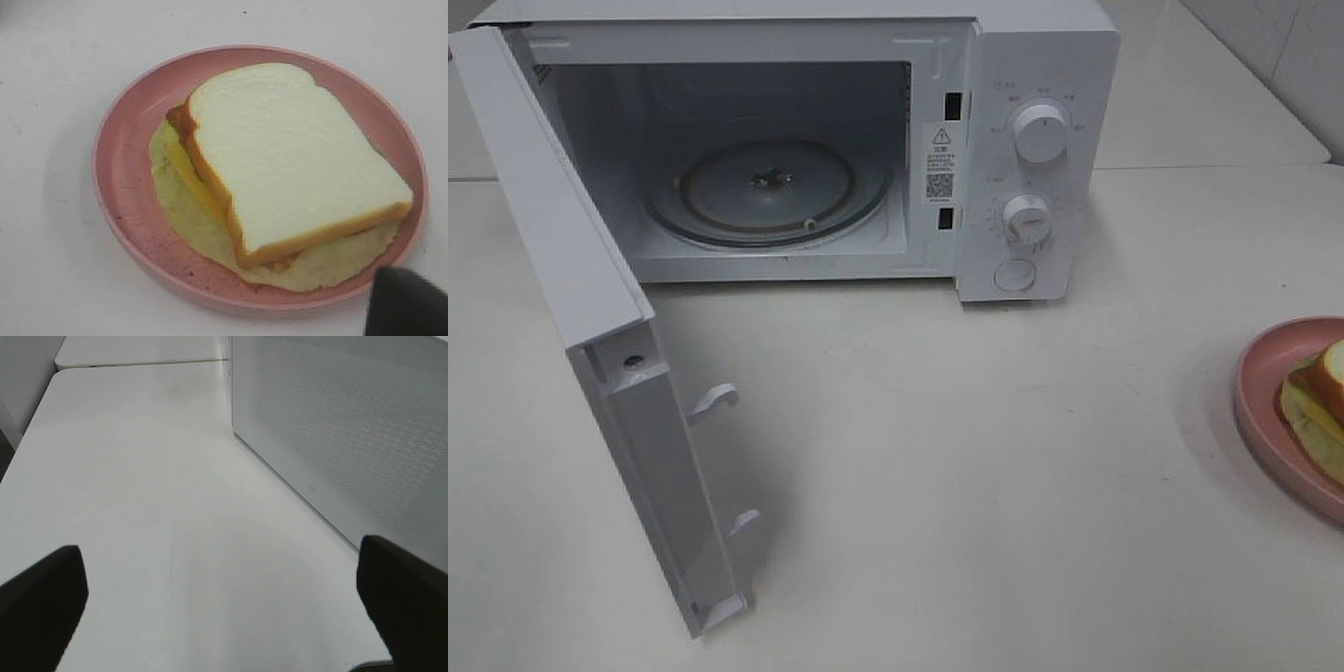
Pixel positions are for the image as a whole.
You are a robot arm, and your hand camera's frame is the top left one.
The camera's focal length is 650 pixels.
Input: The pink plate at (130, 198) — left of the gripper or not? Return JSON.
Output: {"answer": true}
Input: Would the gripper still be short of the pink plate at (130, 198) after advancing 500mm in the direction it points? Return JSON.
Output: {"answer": false}
